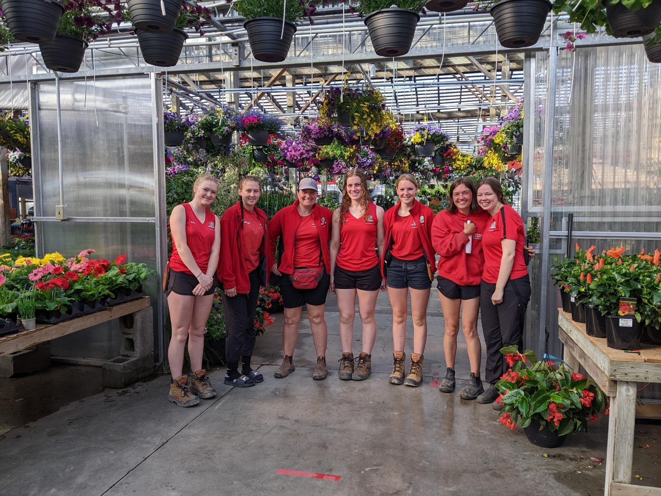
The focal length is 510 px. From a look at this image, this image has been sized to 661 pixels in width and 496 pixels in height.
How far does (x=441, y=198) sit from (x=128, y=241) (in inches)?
351

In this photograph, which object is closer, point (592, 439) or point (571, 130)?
point (592, 439)

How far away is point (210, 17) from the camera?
3977mm

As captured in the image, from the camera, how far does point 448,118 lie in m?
18.2

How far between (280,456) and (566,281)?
190 cm

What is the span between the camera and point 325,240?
393 centimetres

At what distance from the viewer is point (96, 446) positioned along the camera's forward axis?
9.73 feet

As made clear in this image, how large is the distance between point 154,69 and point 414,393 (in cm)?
338

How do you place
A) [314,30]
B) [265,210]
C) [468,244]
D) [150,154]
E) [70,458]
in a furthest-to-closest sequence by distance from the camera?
[265,210], [314,30], [150,154], [468,244], [70,458]

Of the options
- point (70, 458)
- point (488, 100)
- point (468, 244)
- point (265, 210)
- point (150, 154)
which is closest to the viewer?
point (70, 458)

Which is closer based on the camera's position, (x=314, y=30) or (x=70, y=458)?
(x=70, y=458)

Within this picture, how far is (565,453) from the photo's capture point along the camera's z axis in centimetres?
286

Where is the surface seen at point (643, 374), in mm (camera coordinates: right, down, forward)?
(1378, 558, 2240)

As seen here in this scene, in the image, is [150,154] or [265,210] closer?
[150,154]

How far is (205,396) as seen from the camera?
3.65 metres

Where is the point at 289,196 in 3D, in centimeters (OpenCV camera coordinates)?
(-63, -79, 780)

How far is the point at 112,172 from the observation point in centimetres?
452

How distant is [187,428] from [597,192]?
10.9 ft

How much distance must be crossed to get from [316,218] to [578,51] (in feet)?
7.53

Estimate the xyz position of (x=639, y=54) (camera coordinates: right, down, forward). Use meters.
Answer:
(2.21, -1.38, 3.64)

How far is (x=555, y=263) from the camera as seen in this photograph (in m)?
3.36

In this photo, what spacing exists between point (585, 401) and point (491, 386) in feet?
2.84

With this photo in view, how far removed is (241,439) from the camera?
3.04 m
